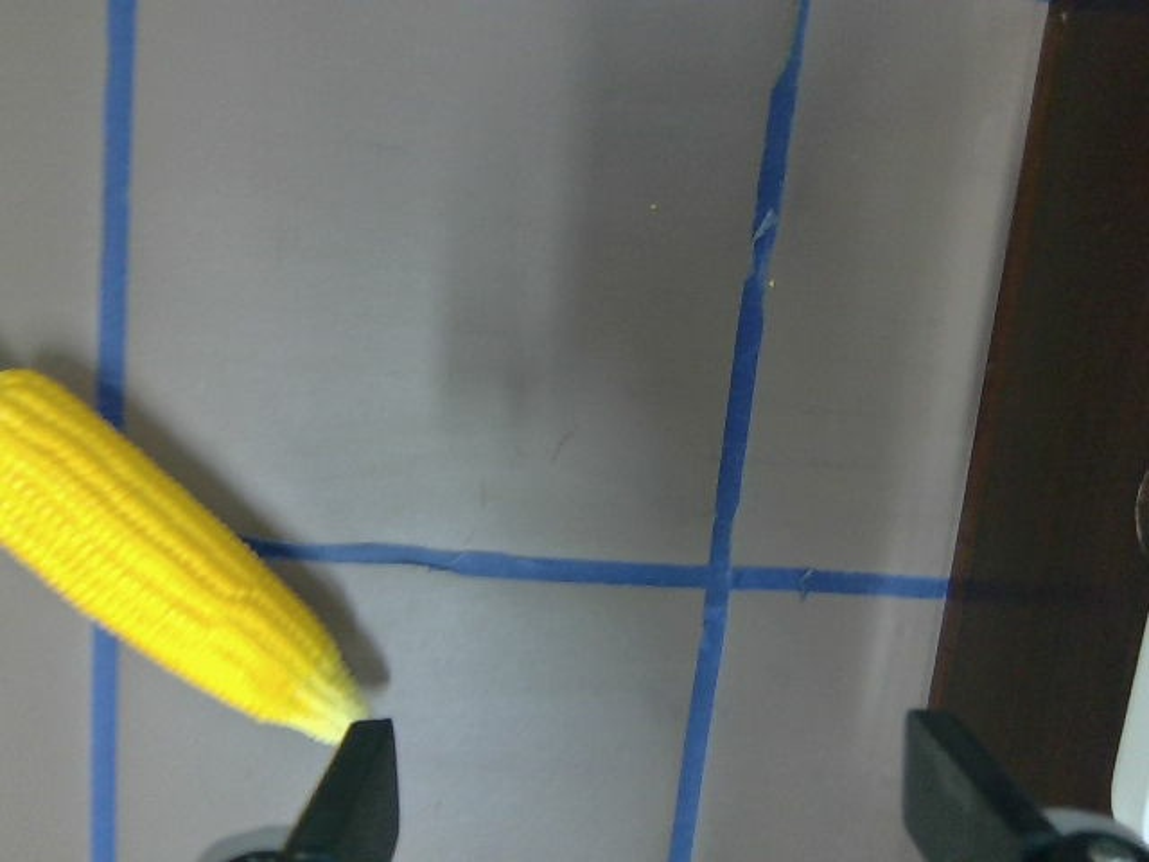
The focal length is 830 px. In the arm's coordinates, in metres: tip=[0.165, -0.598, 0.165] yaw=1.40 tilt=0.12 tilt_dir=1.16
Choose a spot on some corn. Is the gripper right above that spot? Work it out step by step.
Corn: at (94, 516)
Going straight down, the gripper lands at: (561, 514)
Offset right in the picture: about -0.160 m
Offset up in the picture: about 0.017 m
Picture right, in the arm's axes = (cos(yaw), sin(yaw)) = (cos(1.40), sin(1.40)) = (0.170, 0.985)
Picture up, in the arm's axes = (-sin(yaw), cos(yaw)) = (-0.985, 0.170)
Move = offset right * picture right + offset up * picture up = -0.160 * (0.170, 0.985) + 0.017 * (-0.985, 0.170) = (-0.044, -0.155) m
New position = tip + move = (0.165, -0.598) + (-0.044, -0.155) = (0.121, -0.753) m
Length of the move = sqrt((-0.044)^2 + (-0.155)^2) = 0.161 m
Lined up (within 0.02 m)? 0.161 >= 0.02, so no
